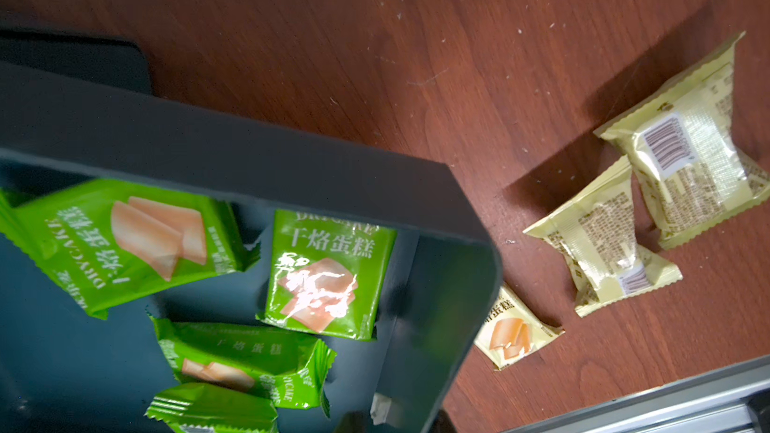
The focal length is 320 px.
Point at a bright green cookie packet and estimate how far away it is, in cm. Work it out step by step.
Location: (269, 363)
Endpoints: (161, 347), (325, 375)
Size in pixels = √((325 - 161)² + (375 - 347)²) = 166 px
True size ≈ 7.6 cm
Depth = focal length · true size / size in pixels = 320 · 7.6 / 166 = 14.7 cm
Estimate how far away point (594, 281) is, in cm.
16.7
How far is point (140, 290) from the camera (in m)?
0.121
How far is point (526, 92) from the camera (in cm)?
15.8
